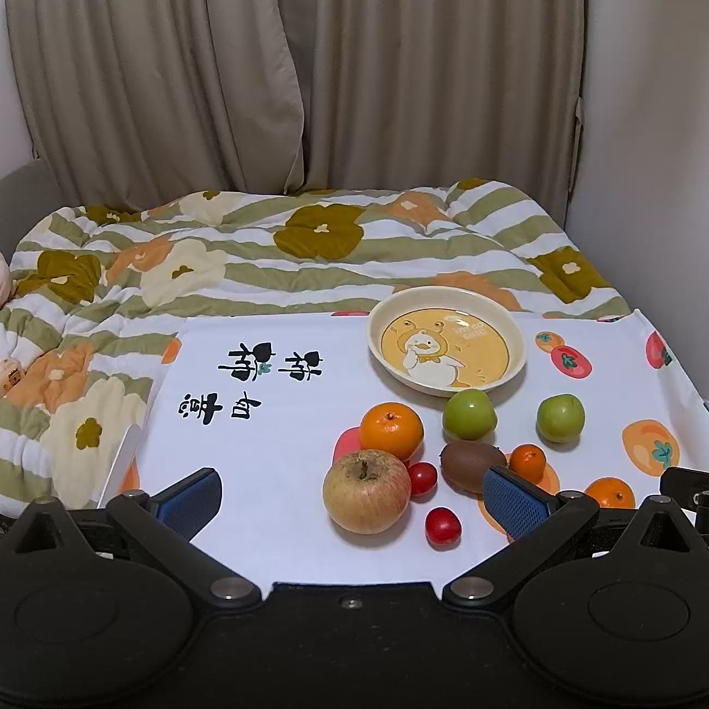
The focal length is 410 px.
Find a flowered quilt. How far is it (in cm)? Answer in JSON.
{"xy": [110, 284], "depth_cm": 98.6}
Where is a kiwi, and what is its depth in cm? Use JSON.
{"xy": [465, 461], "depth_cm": 35.4}
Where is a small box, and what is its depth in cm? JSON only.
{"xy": [1, 372], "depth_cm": 66.7}
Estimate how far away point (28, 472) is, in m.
0.61
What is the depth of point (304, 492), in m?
0.37
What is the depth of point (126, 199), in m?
1.37
